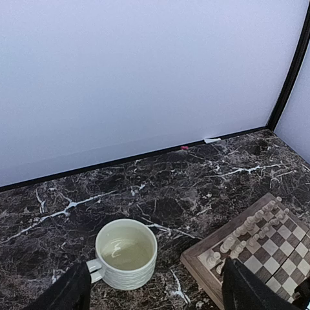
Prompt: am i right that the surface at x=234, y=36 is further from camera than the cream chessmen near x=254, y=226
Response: Yes

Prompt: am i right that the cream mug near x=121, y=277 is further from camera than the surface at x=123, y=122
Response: No

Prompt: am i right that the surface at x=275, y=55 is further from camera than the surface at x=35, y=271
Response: Yes

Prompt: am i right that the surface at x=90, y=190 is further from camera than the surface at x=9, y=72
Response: Yes

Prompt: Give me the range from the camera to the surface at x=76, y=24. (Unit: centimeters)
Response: 33

